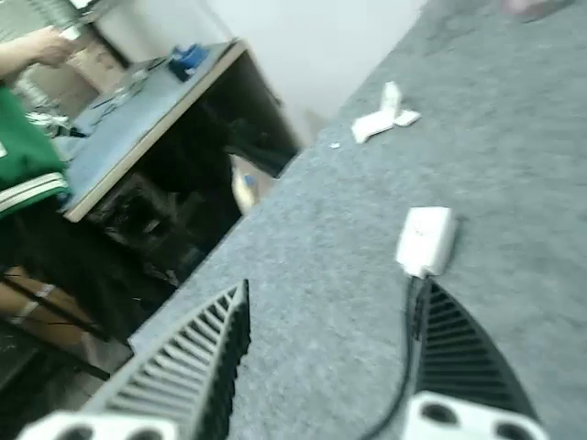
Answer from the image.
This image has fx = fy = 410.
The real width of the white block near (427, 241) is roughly 0.038 m.
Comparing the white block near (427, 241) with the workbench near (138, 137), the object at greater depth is the workbench.
